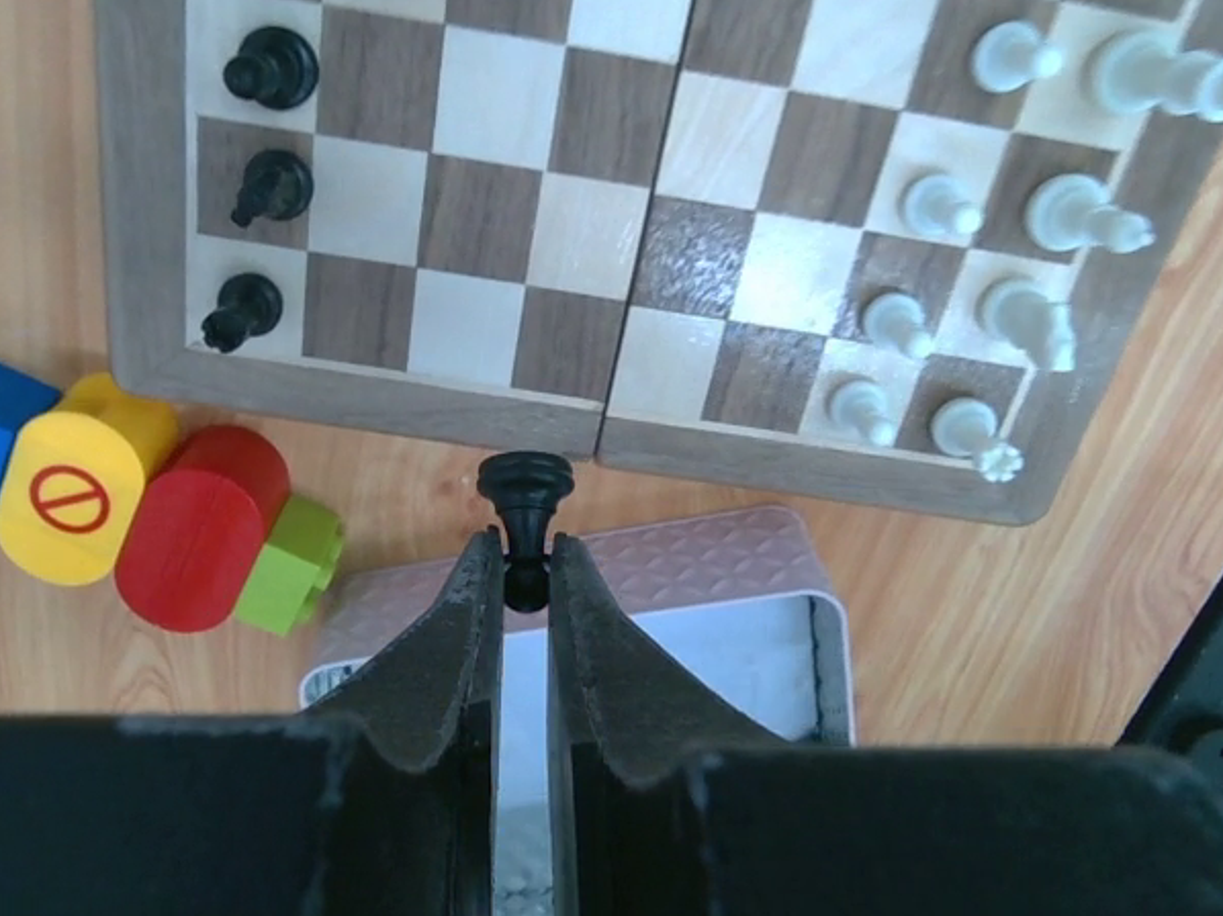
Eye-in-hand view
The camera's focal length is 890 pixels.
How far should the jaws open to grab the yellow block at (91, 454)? roughly 3.8 cm
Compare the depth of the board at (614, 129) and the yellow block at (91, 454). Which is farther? the yellow block
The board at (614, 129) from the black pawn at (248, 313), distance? roughly 10.6 cm
